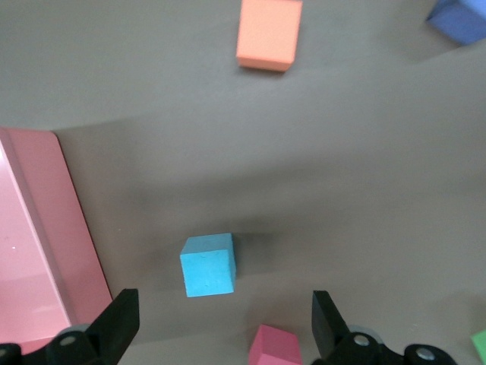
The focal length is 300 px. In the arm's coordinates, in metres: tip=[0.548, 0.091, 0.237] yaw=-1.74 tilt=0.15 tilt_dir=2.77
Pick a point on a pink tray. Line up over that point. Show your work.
Pink tray: pixel (53, 283)
Where the gripper would land: (243, 188)
Gap right in the picture ≈ -0.207 m
Gap up in the picture ≈ -0.077 m
Picture right, in the arm's axes = (cos(yaw), sin(yaw)) = (cos(-1.74), sin(-1.74)) = (-0.168, -0.986)
Picture up, in the arm's axes = (-sin(yaw), cos(yaw)) = (0.986, -0.168)
Move = gap right × picture right + gap up × picture up = -0.207 × (-0.168, -0.986) + (-0.077) × (0.986, -0.168) = (-0.041, 0.217) m
Target = tip + move = (0.548, 0.091) + (-0.041, 0.217) = (0.507, 0.308) m
Distance to move = √((-0.041)² + 0.217²) = 0.221 m
Lined up to begin with (within 0.02 m)? 0.221 ≥ 0.02, so no
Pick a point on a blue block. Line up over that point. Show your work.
Blue block: pixel (206, 255)
Where the gripper would land: (243, 188)
Gap right in the picture ≈ -0.043 m
Gap up in the picture ≈ -0.067 m
Picture right, in the arm's axes = (cos(yaw), sin(yaw)) = (cos(-1.74), sin(-1.74)) = (-0.168, -0.986)
Picture up, in the arm's axes = (-sin(yaw), cos(yaw)) = (0.986, -0.168)
Move = gap right × picture right + gap up × picture up = -0.043 × (-0.168, -0.986) + (-0.067) × (0.986, -0.168) = (-0.059, 0.054) m
Target = tip + move = (0.548, 0.091) + (-0.059, 0.054) = (0.489, 0.145) m
Distance to move = √((-0.059)² + 0.054²) = 0.080 m
Lined up to begin with (within 0.02 m)? 0.080 ≥ 0.02, so no
